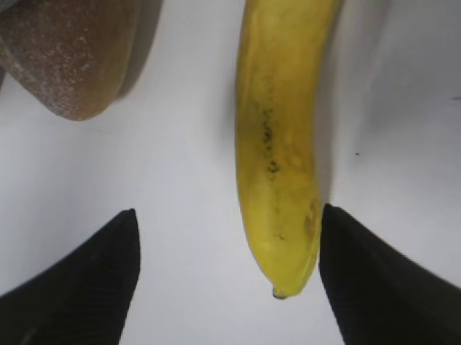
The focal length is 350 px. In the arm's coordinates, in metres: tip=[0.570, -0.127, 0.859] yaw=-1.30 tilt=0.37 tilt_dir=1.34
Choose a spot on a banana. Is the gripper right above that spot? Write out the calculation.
Banana: pixel (281, 144)
Where the gripper would land: (251, 201)
Gap right in the image ~ 0.012 m
Gap up in the image ~ 0.027 m
Image right, in the arm's axes = (cos(yaw), sin(yaw)) = (cos(-1.30), sin(-1.30)) = (0.267, -0.964)
Image up, in the arm's axes = (-sin(yaw), cos(yaw)) = (0.964, 0.267)
Move = gap right * image right + gap up * image up = 0.012 * (0.267, -0.964) + 0.027 * (0.964, 0.267) = (0.029, -0.004) m
New position = tip + move = (0.570, -0.127) + (0.029, -0.004) = (0.599, -0.131) m
Length of the move = sqrt(0.029**2 + (-0.004)**2) = 0.029 m
Lined up (within 0.02 m)? 0.029 >= 0.02, so no
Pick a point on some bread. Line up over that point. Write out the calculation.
Bread: pixel (73, 58)
Where the gripper would land: (251, 201)
Gap right in the image ~ -0.072 m
Gap up in the image ~ 0.058 m
Image right, in the arm's axes = (cos(yaw), sin(yaw)) = (cos(-1.30), sin(-1.30)) = (0.267, -0.964)
Image up, in the arm's axes = (-sin(yaw), cos(yaw)) = (0.964, 0.267)
Move = gap right * image right + gap up * image up = -0.072 * (0.267, -0.964) + 0.058 * (0.964, 0.267) = (0.037, 0.085) m
New position = tip + move = (0.570, -0.127) + (0.037, 0.085) = (0.607, -0.042) m
Length of the move = sqrt(0.037**2 + 0.085**2) = 0.093 m
Already lined up (within 0.02 m)? 0.093 >= 0.02, so no
